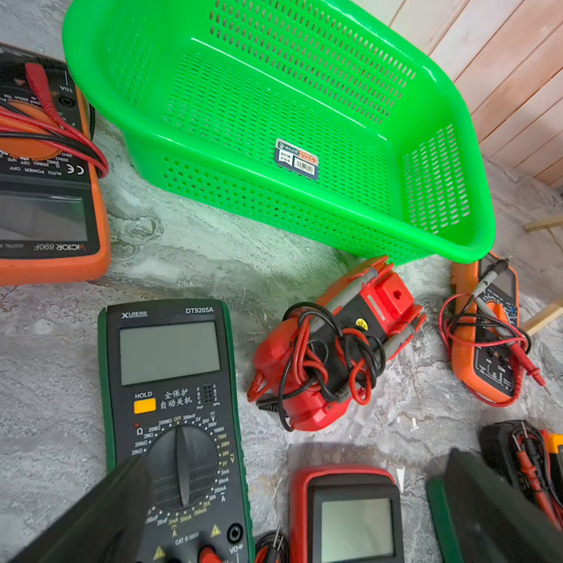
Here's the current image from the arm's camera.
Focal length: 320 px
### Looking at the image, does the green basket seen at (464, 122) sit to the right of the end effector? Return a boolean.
true

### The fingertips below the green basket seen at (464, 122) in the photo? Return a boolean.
True.

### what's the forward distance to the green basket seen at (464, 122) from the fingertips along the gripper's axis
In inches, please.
Something like 13.7 in.

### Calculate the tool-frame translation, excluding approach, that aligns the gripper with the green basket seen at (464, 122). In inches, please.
Go 7.7 in right and 3.3 in up.

